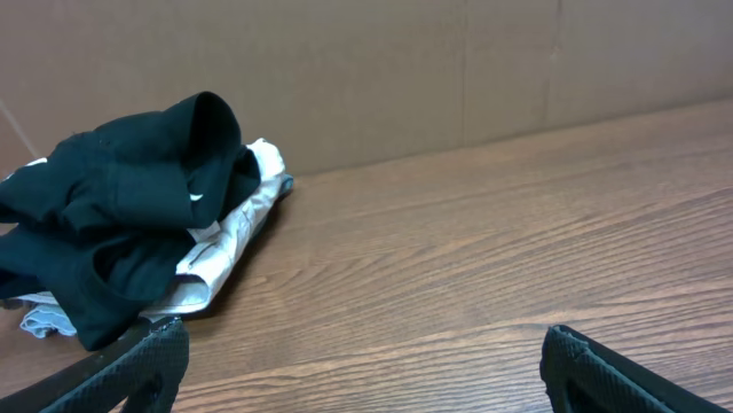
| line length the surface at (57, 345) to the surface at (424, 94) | 54.2cm |
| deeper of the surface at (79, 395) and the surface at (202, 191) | The surface at (202, 191) |
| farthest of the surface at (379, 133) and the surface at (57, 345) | The surface at (379, 133) |
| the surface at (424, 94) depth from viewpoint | 57.6cm |
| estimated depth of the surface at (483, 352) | 28.0cm |
